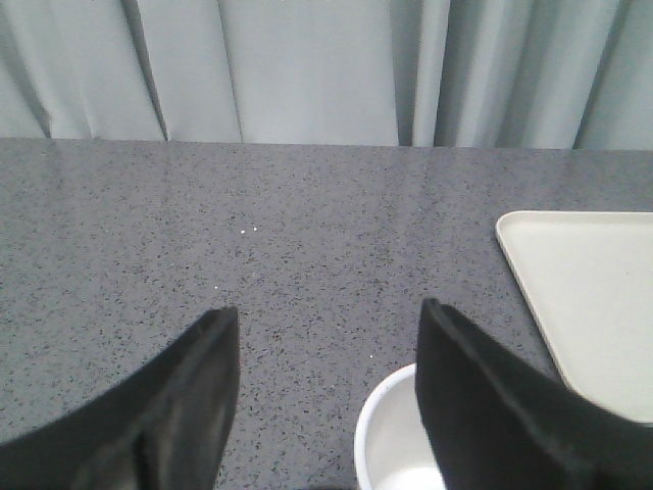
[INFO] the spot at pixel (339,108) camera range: 578 millimeters
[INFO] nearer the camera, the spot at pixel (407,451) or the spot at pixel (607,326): The spot at pixel (407,451)
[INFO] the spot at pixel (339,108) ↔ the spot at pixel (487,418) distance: 523 millimeters
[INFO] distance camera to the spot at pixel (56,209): 477 millimeters
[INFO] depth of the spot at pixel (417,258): 430 millimeters
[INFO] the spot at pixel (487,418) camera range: 81 millimeters
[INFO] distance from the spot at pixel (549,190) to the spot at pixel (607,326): 196 millimeters
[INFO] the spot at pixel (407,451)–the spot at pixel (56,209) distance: 391 millimeters
